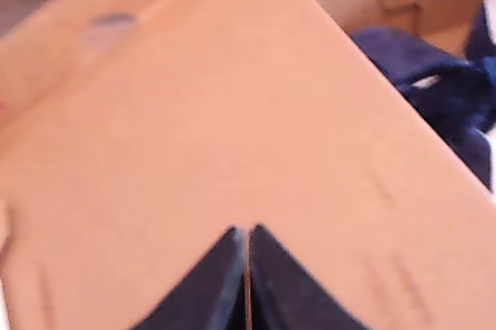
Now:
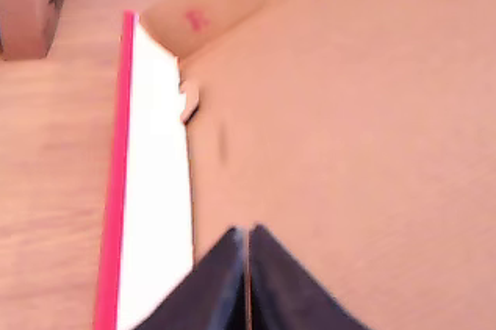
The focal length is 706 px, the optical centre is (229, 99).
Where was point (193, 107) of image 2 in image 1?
[3, 239]
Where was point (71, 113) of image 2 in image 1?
out of view
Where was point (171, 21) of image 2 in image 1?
out of view
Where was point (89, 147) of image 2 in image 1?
out of view
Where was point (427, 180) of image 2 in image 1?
out of view
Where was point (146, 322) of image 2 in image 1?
on the gripper
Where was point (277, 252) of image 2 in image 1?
on the gripper
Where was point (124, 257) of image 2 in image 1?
out of view
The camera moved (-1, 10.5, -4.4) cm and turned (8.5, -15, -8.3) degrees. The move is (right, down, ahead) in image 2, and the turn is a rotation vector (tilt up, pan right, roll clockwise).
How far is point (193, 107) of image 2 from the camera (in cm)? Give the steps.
Same point in image 1: (3, 239)
Lens distortion: small
Without the rotation = (3, 239) rotated by (-8.5, 15, 8.3) degrees = (165, 321)
Disparity in y = 321 − 107 = 214 px
Pixels from centre = 321 − 99 = 222 px
Depth = (focal length × move down − pixels from centre × move ahead) / disparity = (706 × 10.5 − 222 × (-4.4)) / 214 = (7413 − (-976.8)) / 214 = 8389.8 / 214 = 39.2 cm
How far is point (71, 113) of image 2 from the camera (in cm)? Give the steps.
Same point in image 1: out of view, so can't triangulate
Depth ≈ 42.9 cm
